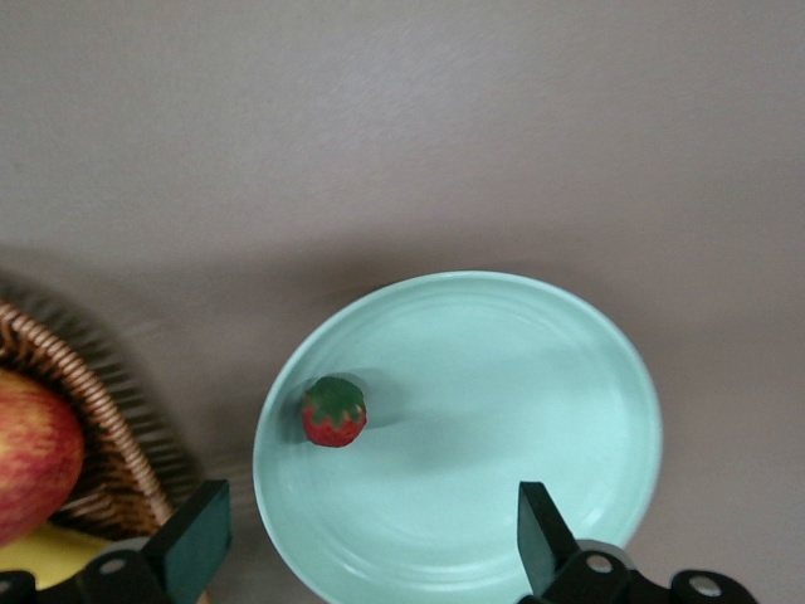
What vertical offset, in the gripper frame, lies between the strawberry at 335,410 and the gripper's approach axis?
up 1.1 centimetres
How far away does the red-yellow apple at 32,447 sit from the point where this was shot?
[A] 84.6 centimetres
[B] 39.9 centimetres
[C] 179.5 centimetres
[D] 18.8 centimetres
D
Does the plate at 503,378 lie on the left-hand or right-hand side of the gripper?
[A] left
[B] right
B
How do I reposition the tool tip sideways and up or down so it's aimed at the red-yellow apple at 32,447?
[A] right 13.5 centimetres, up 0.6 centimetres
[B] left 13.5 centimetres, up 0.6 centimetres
B
